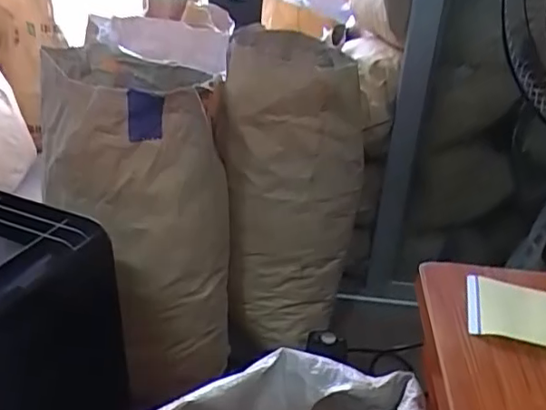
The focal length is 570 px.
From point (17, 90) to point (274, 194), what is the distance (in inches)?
54.62

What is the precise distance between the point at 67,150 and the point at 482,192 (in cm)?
92.8

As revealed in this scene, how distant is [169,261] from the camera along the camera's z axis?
37.17 inches

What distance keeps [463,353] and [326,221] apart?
0.63 meters

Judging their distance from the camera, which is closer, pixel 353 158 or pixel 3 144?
pixel 353 158

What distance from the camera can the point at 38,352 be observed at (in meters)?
0.60

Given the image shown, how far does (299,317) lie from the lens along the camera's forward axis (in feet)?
3.98

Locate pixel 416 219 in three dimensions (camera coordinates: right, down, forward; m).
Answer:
(0.346, 0.034, 1.360)

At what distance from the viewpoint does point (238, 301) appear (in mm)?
1179

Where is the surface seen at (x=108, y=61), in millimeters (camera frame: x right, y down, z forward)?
(-324, -283, 1112)

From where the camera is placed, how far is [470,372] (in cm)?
48.5

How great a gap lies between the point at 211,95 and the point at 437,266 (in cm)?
61.0

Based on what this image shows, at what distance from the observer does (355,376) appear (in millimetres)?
576

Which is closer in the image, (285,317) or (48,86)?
(48,86)

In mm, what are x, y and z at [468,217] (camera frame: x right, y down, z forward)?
(464, 29, 1343)

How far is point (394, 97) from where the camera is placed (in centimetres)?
115.8

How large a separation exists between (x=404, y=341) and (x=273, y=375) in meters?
0.77

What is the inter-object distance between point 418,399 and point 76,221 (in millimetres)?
411

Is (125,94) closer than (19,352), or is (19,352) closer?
(19,352)

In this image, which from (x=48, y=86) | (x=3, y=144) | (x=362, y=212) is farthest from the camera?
(x=3, y=144)

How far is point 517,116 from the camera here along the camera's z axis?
119.8cm

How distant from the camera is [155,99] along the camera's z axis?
82.9 cm

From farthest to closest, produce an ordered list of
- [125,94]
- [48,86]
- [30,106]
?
[30,106] → [48,86] → [125,94]
